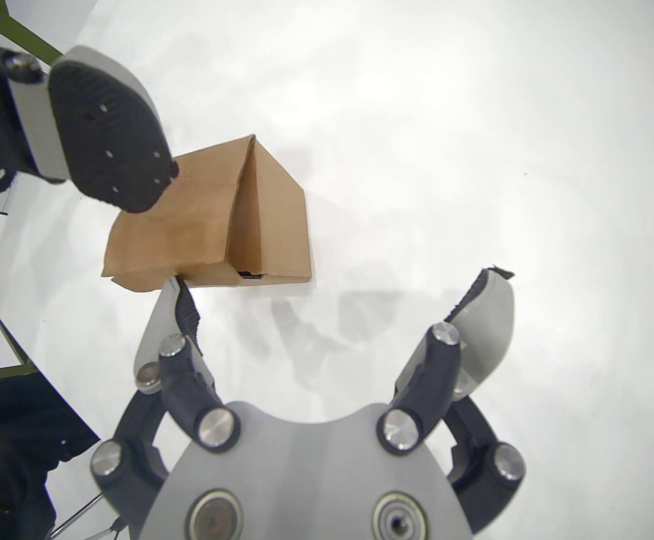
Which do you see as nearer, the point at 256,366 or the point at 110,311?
the point at 256,366

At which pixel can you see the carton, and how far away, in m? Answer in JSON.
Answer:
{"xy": [215, 225], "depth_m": 0.117}

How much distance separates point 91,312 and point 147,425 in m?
0.295

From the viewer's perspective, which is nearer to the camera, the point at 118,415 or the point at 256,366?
the point at 256,366

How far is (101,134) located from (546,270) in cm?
25.6

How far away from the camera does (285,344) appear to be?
0.699 feet

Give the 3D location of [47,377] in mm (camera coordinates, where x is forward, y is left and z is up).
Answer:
(308, 356, -149)

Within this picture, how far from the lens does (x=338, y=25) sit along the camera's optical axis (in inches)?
8.68

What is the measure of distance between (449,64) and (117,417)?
0.473 meters

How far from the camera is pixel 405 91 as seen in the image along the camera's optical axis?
0.653ft

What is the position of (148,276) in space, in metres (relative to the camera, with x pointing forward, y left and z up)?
(0.130, 0.088, -0.006)

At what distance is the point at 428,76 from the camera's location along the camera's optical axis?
0.194 meters

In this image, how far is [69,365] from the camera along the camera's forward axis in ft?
0.964

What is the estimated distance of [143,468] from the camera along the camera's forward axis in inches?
2.65

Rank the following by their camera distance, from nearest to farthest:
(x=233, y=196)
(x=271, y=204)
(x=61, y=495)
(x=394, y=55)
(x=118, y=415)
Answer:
(x=233, y=196)
(x=271, y=204)
(x=394, y=55)
(x=118, y=415)
(x=61, y=495)

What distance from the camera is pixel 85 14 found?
363 millimetres

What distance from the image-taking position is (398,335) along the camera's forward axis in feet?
0.616
